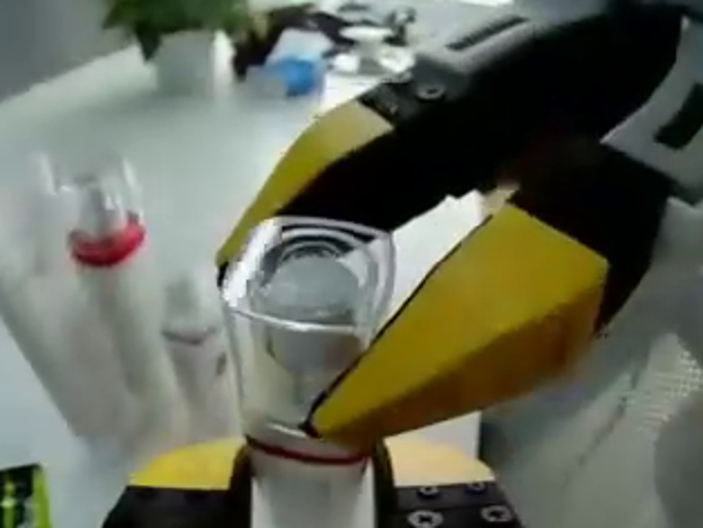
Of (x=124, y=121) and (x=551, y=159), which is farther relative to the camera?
(x=124, y=121)

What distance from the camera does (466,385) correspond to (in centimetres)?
6.8

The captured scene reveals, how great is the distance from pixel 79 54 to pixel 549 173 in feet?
9.776

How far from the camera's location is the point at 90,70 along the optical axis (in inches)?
44.85

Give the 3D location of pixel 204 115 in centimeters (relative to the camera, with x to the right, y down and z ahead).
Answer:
(-25.0, -25.8, 76.7)

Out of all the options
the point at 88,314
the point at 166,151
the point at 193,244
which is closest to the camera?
the point at 88,314

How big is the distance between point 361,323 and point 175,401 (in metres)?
0.259

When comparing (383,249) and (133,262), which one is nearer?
(383,249)

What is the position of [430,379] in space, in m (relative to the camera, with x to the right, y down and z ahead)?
(0.011, 0.016, 0.066)

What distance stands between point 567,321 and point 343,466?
0.058 metres

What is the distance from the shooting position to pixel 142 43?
2.561 ft

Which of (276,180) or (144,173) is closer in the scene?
(276,180)

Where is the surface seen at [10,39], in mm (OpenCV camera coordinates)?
(-2109, -1412, 2161)

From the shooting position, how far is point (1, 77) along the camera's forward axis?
91.04 inches

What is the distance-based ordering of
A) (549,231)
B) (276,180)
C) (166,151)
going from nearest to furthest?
(549,231), (276,180), (166,151)

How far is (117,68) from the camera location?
1142 mm

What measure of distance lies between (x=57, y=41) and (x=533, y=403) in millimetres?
3018

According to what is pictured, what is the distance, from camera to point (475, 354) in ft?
0.210

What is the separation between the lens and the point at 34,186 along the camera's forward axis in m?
0.173

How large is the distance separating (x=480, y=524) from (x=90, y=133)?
0.835m

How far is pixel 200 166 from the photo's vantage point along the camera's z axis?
0.592 metres

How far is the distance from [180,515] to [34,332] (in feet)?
0.504

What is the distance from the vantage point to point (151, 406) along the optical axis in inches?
11.02
